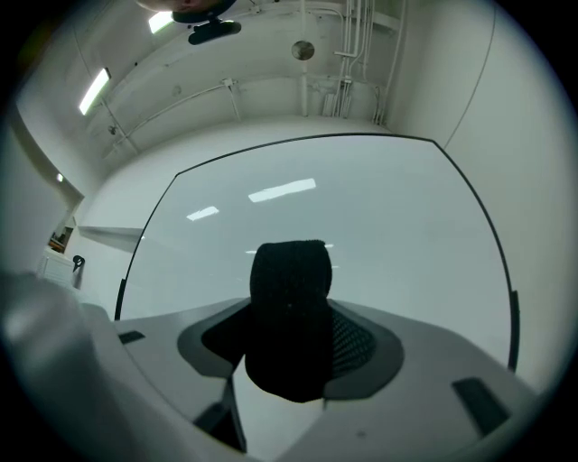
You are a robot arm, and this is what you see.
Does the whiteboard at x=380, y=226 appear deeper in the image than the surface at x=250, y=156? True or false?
False.
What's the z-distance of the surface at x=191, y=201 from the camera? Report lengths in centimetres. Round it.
The camera sees the surface at x=191, y=201 at a depth of 39 cm.
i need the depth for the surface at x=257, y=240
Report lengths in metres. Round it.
The distance from the camera to the surface at x=257, y=240 is 0.26 m.
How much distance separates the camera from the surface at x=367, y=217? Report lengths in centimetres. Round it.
In camera coordinates, the surface at x=367, y=217 has a depth of 23 cm.
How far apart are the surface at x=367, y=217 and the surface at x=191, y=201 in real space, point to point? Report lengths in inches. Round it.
The straight-line distance between the surface at x=367, y=217 and the surface at x=191, y=201 is 20 in.
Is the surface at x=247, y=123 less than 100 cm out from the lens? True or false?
False.
